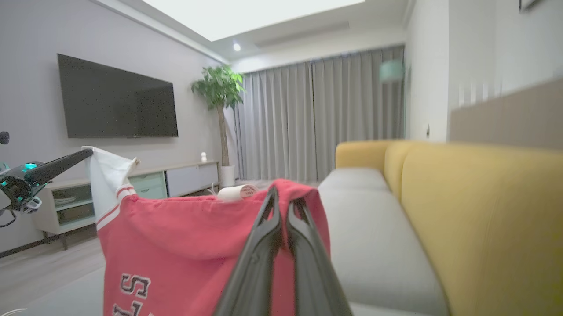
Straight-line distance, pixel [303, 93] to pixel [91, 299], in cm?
372 cm
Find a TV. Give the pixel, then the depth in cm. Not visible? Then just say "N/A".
[114, 98], 214 cm
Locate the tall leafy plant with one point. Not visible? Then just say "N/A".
[217, 88]
